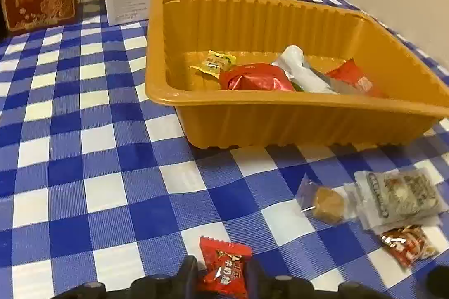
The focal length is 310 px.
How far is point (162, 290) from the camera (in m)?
0.097
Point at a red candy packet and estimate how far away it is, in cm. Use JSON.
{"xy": [224, 274], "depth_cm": 16.0}
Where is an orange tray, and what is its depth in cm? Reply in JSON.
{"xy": [297, 121], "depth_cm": 20.8}
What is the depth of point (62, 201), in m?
0.188
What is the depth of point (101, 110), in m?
0.250
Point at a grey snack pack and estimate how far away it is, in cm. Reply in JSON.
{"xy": [396, 194], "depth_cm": 19.5}
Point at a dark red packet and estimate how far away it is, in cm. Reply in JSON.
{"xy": [410, 244], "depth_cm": 17.6}
